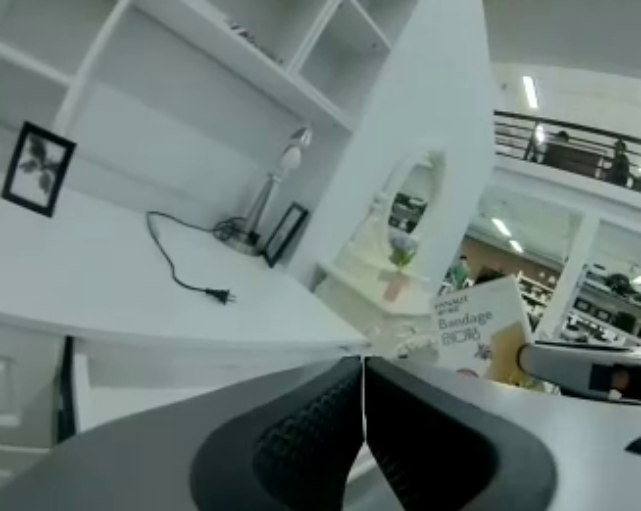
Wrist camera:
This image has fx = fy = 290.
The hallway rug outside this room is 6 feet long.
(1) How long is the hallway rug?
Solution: The hallway rug is 6 feet long.
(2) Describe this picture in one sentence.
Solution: A gripper's dark jaws point toward a white desk with a lamp, a power cord and picture frames, with a bandage package to the right and a balcony in the background.
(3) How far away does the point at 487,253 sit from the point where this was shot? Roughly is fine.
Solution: 4556 millimetres
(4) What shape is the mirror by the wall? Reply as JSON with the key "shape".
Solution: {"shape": "oval"}
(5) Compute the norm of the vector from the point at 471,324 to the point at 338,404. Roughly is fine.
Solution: 183 millimetres
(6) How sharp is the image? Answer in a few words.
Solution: Slightly soft and blurry.
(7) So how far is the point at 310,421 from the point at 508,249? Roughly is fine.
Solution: 5252 millimetres
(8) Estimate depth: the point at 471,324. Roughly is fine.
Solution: 232 millimetres
